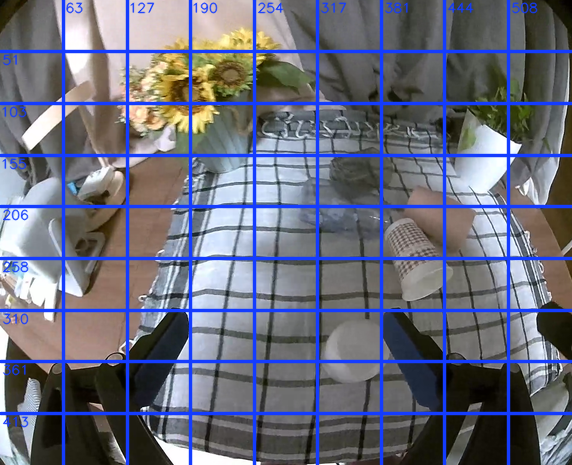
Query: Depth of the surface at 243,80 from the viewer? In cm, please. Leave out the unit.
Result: 26.4
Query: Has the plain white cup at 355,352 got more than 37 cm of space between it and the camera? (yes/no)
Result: no
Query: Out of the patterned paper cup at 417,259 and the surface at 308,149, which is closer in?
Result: patterned paper cup at 417,259
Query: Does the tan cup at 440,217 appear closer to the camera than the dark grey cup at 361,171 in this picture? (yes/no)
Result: yes
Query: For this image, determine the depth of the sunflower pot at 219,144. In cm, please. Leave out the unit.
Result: 39.3
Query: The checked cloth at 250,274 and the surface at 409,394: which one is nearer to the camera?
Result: surface at 409,394
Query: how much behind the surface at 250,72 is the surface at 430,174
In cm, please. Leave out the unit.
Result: 15.7
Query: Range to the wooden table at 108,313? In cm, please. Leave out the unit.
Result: 29.2
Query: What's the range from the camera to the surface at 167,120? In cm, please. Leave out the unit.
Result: 26.9
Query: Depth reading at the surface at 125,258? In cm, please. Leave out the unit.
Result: 35.5
